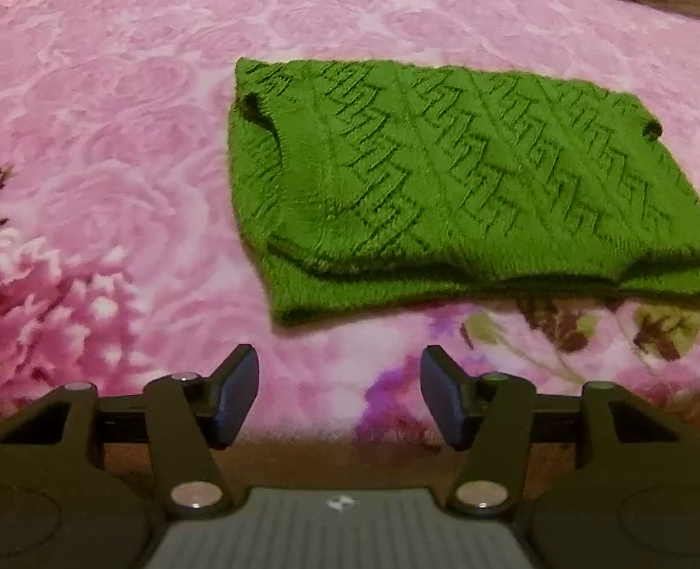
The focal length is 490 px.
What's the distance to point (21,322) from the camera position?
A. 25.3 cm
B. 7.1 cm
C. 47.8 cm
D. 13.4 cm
A
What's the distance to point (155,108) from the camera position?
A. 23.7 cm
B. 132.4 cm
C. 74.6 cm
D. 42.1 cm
D
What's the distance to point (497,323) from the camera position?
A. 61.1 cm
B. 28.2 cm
B
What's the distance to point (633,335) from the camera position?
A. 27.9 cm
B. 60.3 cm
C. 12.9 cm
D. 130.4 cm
A
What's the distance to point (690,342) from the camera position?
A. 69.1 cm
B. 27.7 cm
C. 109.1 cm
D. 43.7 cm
B
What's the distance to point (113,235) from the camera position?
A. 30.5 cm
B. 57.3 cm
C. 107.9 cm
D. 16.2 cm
A
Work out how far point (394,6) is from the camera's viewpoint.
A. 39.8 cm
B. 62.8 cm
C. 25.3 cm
B
